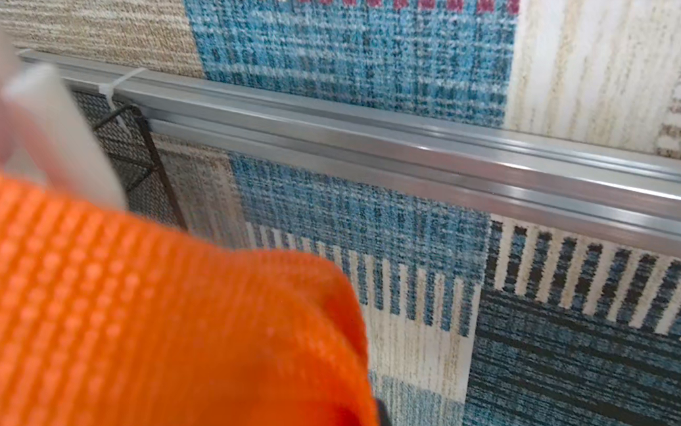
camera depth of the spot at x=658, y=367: 31.1 centimeters
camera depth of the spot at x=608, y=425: 36.5 centimeters
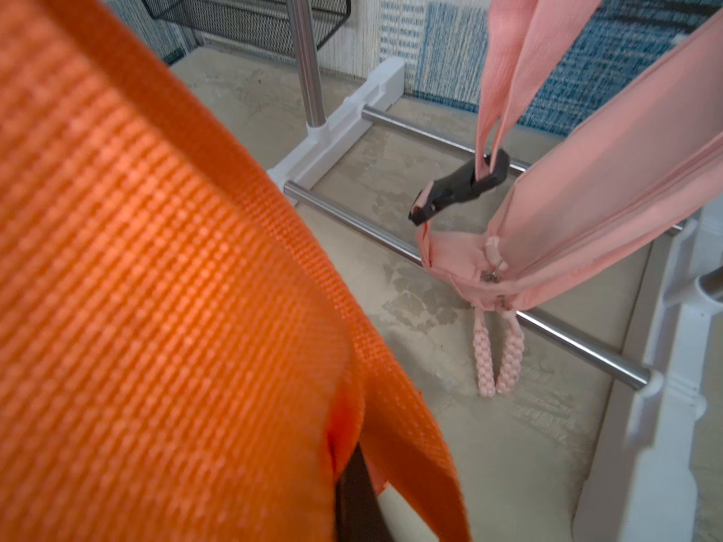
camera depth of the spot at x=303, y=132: 45.2 centimeters
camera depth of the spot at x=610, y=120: 25.3 centimeters
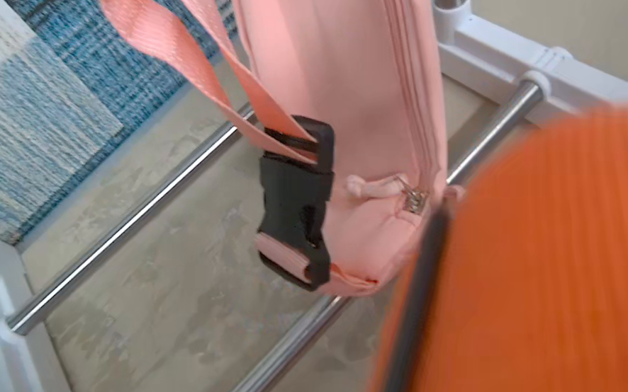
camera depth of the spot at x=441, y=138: 24.1 centimeters
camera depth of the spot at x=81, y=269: 35.6 centimeters
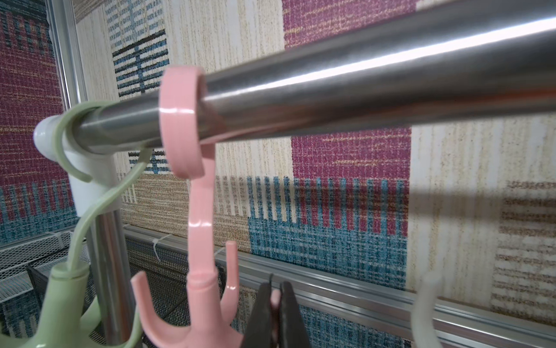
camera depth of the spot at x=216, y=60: 30.3 centimeters
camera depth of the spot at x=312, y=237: 30.0 centimeters
